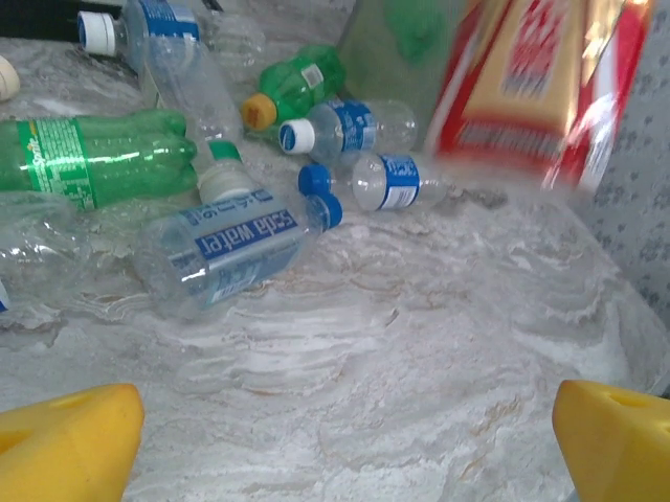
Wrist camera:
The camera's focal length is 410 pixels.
Prompt: After a left-right flip of the picture, where would the blue label seen at (x=359, y=124) sit relative to the white cap seen at (x=96, y=36): left or right?
(a) left
(b) right
Response: a

Prompt: If I'm facing the camera, should I look to my right or left of the green bottle seen at (x=296, y=84) to find the white cap seen at (x=96, y=36)?
(a) right
(b) left
Response: a

